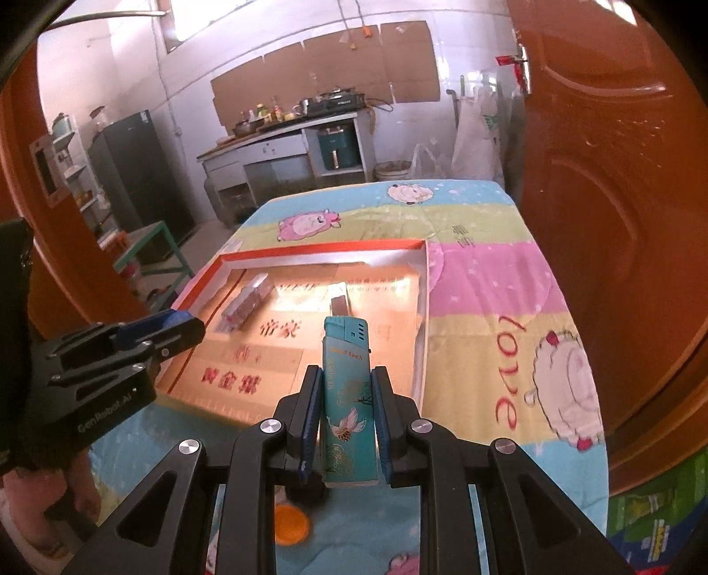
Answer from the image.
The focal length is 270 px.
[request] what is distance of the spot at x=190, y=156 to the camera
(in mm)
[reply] 2087mm
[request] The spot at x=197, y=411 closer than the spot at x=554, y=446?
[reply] no
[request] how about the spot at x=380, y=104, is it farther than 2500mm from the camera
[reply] no
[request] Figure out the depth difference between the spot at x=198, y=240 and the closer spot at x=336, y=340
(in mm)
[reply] 2159mm
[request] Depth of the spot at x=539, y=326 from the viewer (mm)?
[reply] 218mm
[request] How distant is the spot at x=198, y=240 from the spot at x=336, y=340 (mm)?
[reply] 2665mm
